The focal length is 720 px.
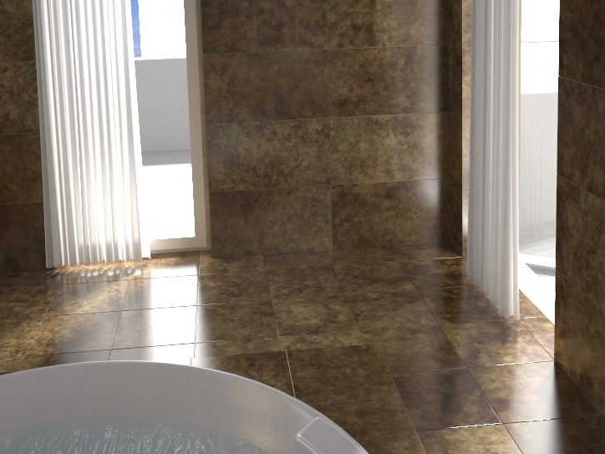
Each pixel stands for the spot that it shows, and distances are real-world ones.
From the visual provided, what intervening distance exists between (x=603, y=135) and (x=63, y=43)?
2448 mm

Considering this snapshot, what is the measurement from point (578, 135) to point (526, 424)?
37.3 inches

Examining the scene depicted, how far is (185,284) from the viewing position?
3589 millimetres

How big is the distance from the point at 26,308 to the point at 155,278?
611 mm

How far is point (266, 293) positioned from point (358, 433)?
125 cm

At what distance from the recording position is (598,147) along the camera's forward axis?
234 centimetres

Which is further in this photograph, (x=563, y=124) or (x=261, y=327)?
(x=261, y=327)

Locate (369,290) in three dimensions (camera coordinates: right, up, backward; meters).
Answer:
(0.31, -0.28, -3.49)

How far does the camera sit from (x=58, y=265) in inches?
147

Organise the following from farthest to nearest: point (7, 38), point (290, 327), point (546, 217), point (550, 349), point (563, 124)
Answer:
point (546, 217)
point (7, 38)
point (290, 327)
point (550, 349)
point (563, 124)

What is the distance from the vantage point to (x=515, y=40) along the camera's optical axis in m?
2.77

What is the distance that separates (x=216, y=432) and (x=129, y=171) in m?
1.63

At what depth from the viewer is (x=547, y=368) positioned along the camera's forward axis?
9.36 feet

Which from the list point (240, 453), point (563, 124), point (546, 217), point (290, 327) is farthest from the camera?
point (546, 217)

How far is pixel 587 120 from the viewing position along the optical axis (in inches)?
93.6

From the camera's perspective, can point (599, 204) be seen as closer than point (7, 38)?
Yes

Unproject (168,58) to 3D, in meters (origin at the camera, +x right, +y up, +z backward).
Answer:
(-1.15, 1.42, -6.00)

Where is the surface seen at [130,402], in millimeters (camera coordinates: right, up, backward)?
(-554, -548, -2490)

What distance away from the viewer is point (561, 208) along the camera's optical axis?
8.71 feet

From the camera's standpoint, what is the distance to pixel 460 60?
11.5 ft

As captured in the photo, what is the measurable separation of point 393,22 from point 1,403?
7.90ft

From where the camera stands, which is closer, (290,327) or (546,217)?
(290,327)

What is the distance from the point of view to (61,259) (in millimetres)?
3728
